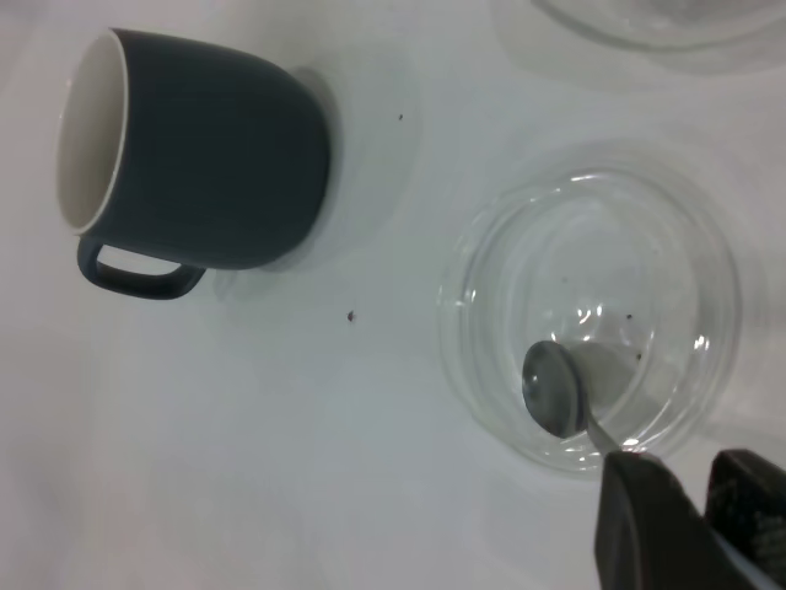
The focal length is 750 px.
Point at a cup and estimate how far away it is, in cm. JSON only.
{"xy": [194, 148], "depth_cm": 27.8}
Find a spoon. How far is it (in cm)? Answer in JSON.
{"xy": [555, 387], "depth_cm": 20.5}
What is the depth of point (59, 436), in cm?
56.4
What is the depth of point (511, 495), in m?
0.239
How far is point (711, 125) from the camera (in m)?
0.199
